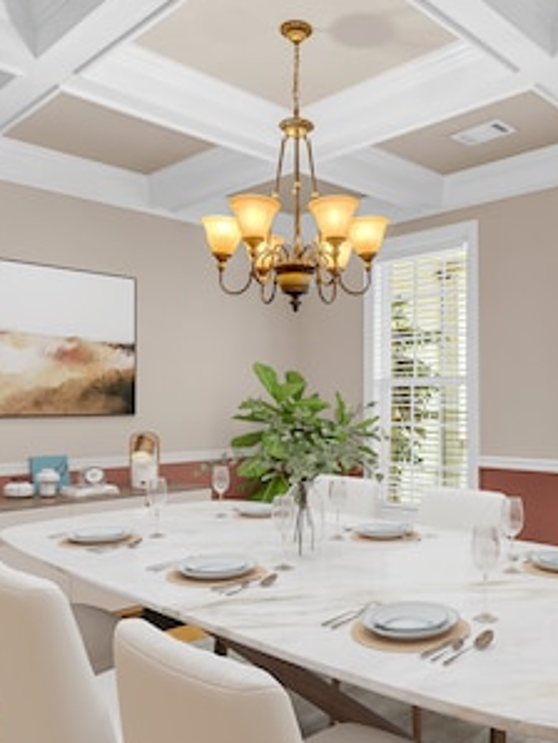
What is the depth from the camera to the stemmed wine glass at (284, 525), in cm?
234.2
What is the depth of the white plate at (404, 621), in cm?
159.7
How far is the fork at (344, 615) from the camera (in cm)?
167.5
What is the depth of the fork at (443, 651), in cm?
147.2
